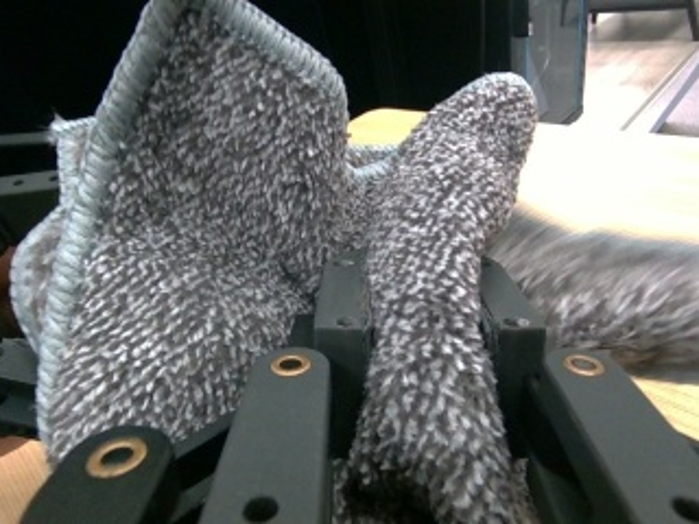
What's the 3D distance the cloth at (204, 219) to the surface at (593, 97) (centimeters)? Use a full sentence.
The cloth at (204, 219) and the surface at (593, 97) are 240.4cm apart.
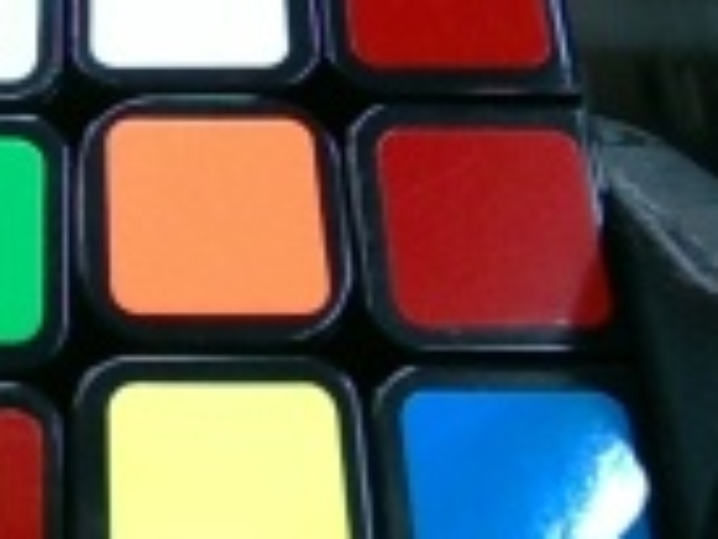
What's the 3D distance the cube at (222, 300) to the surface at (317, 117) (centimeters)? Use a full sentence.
The cube at (222, 300) and the surface at (317, 117) are 2.0cm apart.
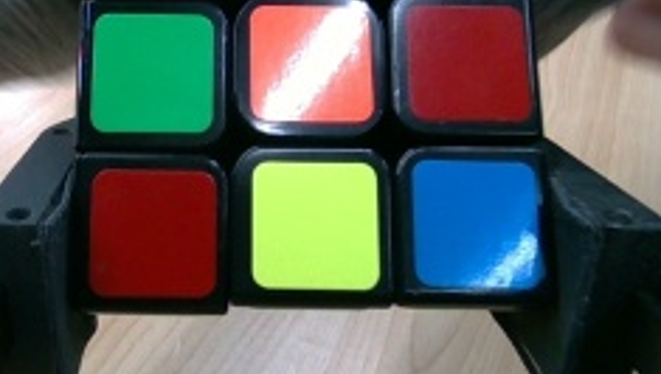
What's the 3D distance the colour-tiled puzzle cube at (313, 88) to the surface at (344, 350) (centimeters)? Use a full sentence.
The colour-tiled puzzle cube at (313, 88) and the surface at (344, 350) are 16.0cm apart.
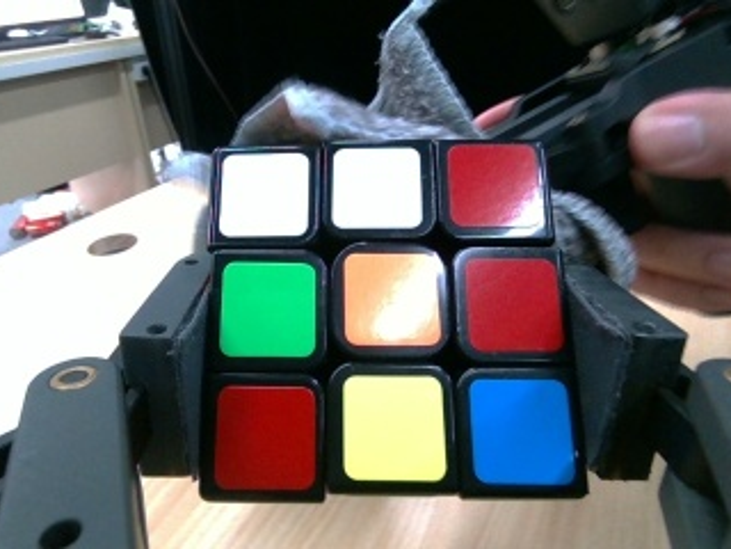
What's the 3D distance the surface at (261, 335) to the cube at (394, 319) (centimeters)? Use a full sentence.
The surface at (261, 335) and the cube at (394, 319) are 2.4cm apart.
